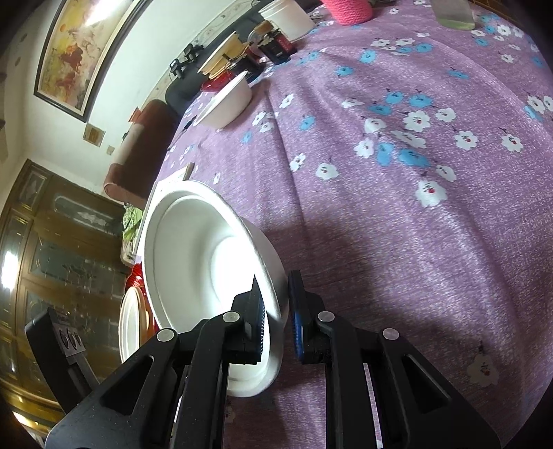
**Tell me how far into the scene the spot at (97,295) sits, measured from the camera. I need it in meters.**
2.056

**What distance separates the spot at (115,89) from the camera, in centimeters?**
127.0

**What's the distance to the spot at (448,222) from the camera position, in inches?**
3.4

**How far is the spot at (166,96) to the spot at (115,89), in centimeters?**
65.3

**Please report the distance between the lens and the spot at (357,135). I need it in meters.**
0.160

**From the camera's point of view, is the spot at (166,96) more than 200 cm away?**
no

